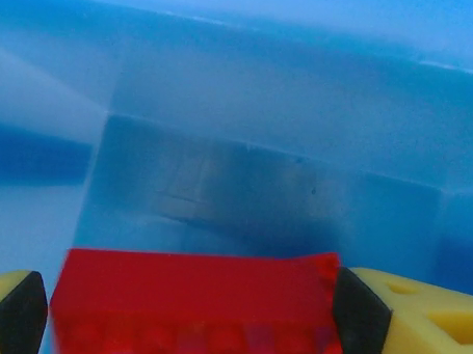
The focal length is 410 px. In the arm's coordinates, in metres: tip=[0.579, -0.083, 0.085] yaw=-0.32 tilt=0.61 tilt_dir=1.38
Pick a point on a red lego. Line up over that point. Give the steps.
Red lego: at (195, 302)
Where the gripper would land: (191, 285)
Offset right in the image ≈ 0.001 m
Offset up in the image ≈ -0.004 m
Image right, in the arm's axes = (cos(yaw), sin(yaw)) = (cos(-0.32), sin(-0.32)) = (0.949, -0.315)
Image up, in the arm's axes = (-sin(yaw), cos(yaw)) = (0.315, 0.949)
Move = offset right * image right + offset up * image up = 0.001 * (0.949, -0.315) + (-0.004) * (0.315, 0.949) = (0.000, -0.004) m
New position = tip + move = (0.579, -0.083) + (0.000, -0.004) = (0.579, -0.087) m
Distance to move = sqrt(0.000^2 + (-0.004)^2) = 0.004 m
Lined up before moving (within 0.02 m)? 0.004 < 0.02, so yes
